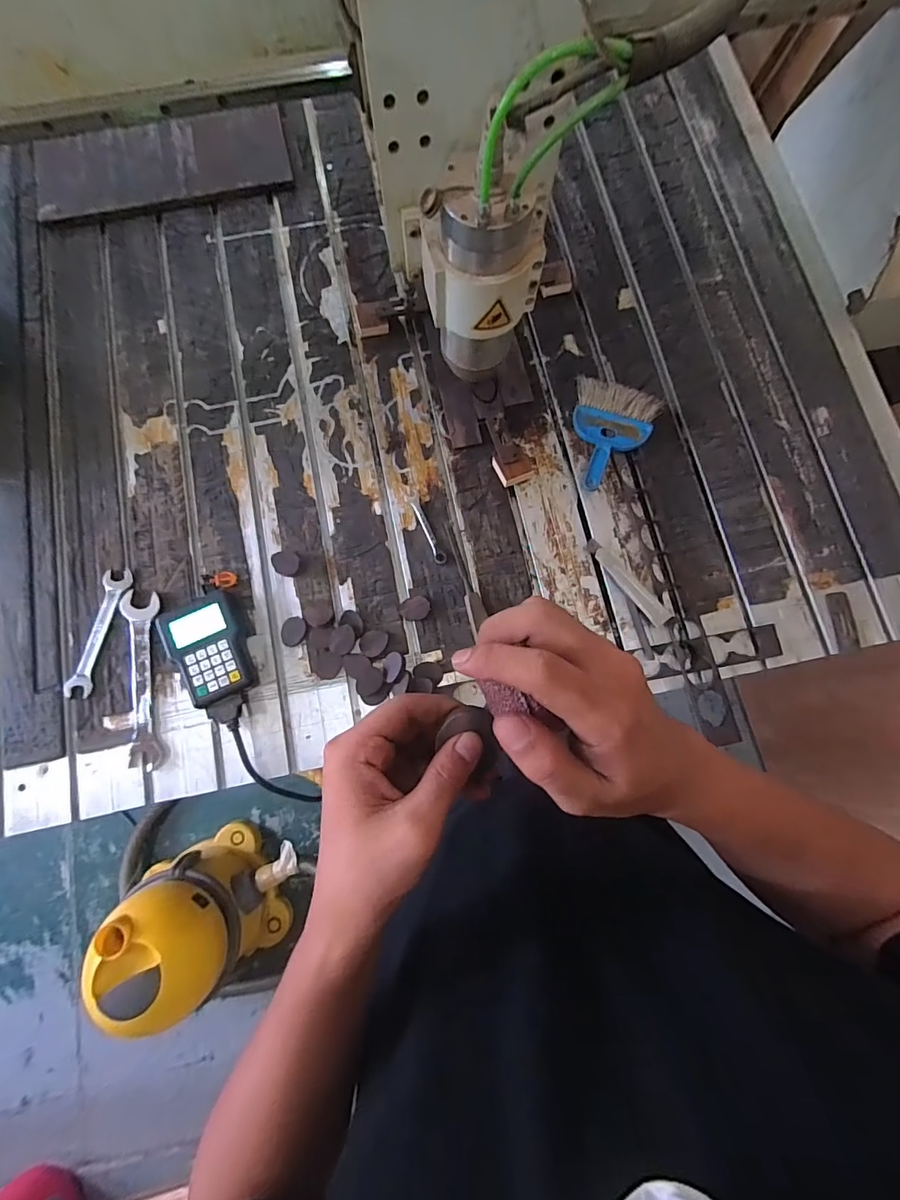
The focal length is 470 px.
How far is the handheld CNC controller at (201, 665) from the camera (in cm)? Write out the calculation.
Opposite edges: (188, 604), (241, 714)
Physical size across the view: about 17.5 cm
Size in the image = sqrt((241 - 188)^2 + (714 - 604)^2) = 122 px
Depth = focal length * physical size / size in the image = 470 * 17.5 / 122 = 67.4 cm
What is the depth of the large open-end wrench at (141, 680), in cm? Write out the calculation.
Opposite edges: (133, 590), (140, 767)
Physical size across the view: about 25.4 cm
Size in the image = sqrt((140 - 133)^2 + (767 - 590)^2) = 177 px
Depth = focal length * physical size / size in the image = 470 * 25.4 / 177 = 67.4 cm
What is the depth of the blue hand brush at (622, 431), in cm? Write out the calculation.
Opposite edges: (592, 377), (592, 491)
Physical size across the view: about 18.1 cm
Size in the image = 491 - 377 = 114 px
Depth = focal length * physical size / size in the image = 470 * 18.1 / 114 = 74.6 cm
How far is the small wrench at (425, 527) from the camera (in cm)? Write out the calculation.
Opposite edges: (410, 498), (443, 565)
Physical size across the view: about 11.5 cm
Size in the image = sqrt((443 - 410)^2 + (565 - 498)^2) = 75 px
Depth = focal length * physical size / size in the image = 470 * 11.5 / 75 = 72.1 cm
